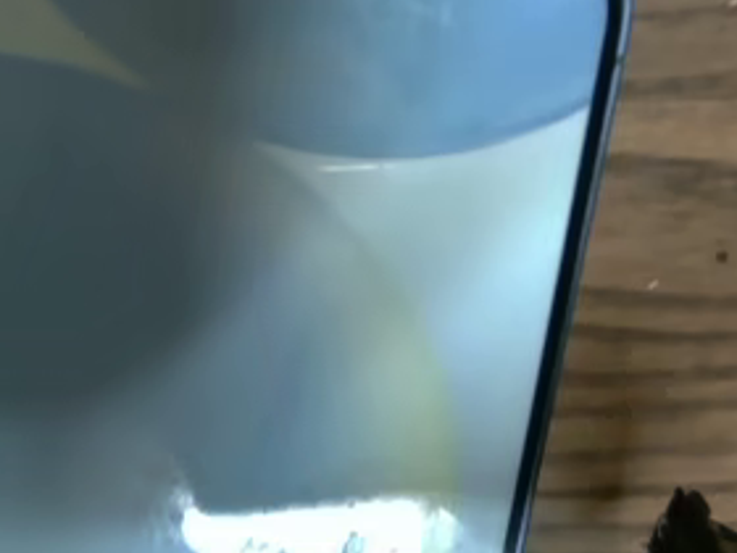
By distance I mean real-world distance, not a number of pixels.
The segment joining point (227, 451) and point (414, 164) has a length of 0.036 m.
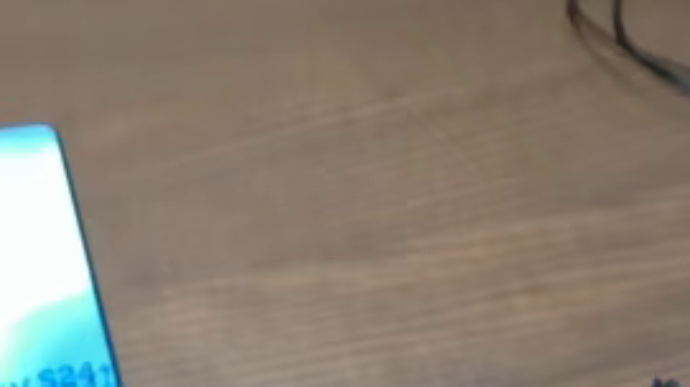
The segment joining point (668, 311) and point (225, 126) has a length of 0.214 m.
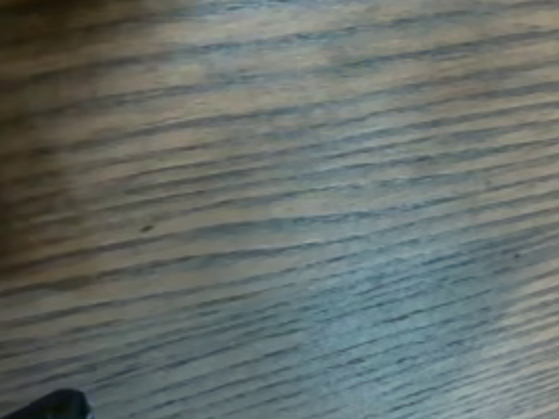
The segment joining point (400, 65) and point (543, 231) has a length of 0.049 m.
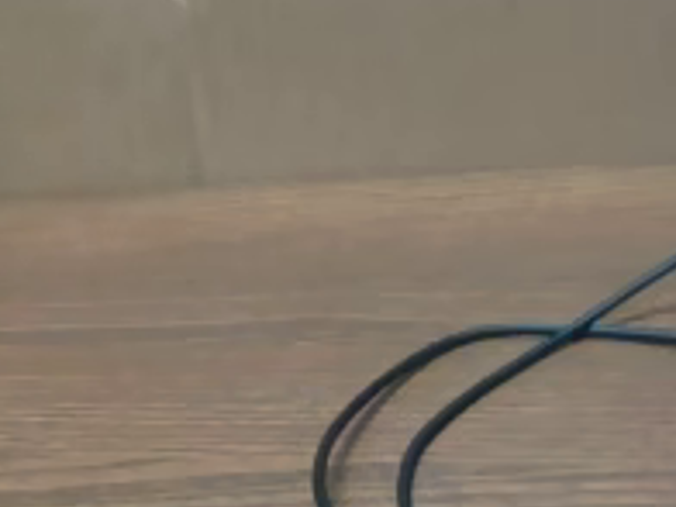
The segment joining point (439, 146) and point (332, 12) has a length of 0.094 m.
